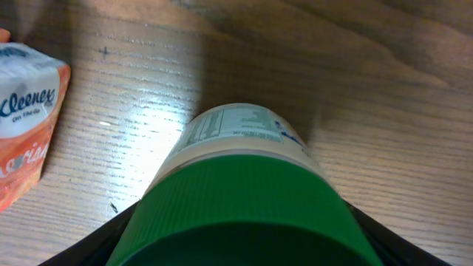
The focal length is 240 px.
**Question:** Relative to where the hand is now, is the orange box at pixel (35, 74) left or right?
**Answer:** left

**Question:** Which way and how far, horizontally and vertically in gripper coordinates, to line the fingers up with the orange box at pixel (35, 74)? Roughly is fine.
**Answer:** left by 0.08 m and up by 0.05 m

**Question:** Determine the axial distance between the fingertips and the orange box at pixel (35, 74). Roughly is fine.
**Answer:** 0.02 m

